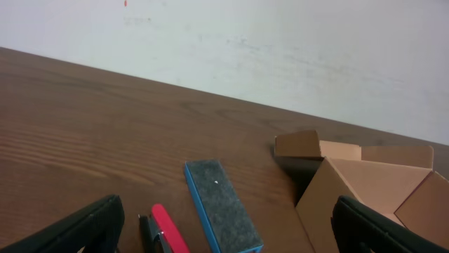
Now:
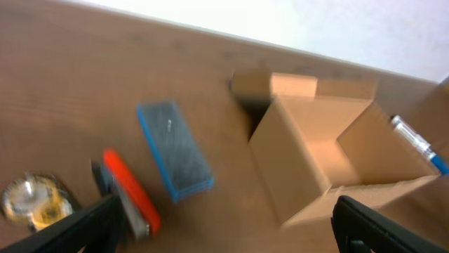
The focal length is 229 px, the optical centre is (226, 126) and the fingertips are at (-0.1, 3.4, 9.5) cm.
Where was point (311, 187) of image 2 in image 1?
out of view
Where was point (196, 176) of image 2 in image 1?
[244, 240]
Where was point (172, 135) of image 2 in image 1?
[219, 193]
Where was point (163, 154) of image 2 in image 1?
[210, 212]
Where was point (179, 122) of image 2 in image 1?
[226, 180]
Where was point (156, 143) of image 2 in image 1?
[202, 200]
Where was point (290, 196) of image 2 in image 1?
out of view
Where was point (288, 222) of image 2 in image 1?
out of view
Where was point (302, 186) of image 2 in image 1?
out of view
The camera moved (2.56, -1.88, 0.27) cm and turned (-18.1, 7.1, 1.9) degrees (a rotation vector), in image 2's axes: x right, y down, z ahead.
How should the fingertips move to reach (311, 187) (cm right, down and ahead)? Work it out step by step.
Same point in image 1: out of view, so can't triangulate
Depth ≈ 23.5 cm
Right of the camera = (x − centre x) × depth / focal length = (311 − 226) × 23.5 / 229 = 8.7 cm
Down from the camera = (y − centre y) × depth / focal length = (187 − 126) × 23.5 / 229 = 6.3 cm
Offset = (right, down, depth) − fingertips = (8.7, 6.3, 23.5) − (-0.1, 3.4, 9.5) = (8.8, 2.9, 14.0) cm
If I closed now, would that point be between the fingertips? no
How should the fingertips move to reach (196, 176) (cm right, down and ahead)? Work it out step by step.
Same point in image 1: (244, 240)
Lens distortion: small
With the camera's turn undone = (244, 240) rotated by (18.1, -7.1, -1.9) degrees = (217, 159)
Parallax in x = 217 − 196 = 21 px
Pixels from centre = 217 − 226 = -9 px
Depth = (focal length × move right − pixels from centre × move ahead) / parallax = (229 × 2.56 − (-9) × 0.27) / 21 = (586.24 − (-2.43)) / 21 = 588.67 / 21 = 28.0 cm
Right of the camera = (x − centre x) × depth / focal length = (196 − 226) × 28.0 / 229 = -3.7 cm
Down from the camera = (y − centre y) × depth / focal length = (176 − 126) × 28.0 / 229 = 6.1 cm
Offset = (right, down, depth) − fingertips = (-3.7, 6.1, 28.0) − (-0.1, 3.4, 9.5) = (-3.6, 2.7, 18.5) cm
If I closed now, would that point be between the fingertips? no
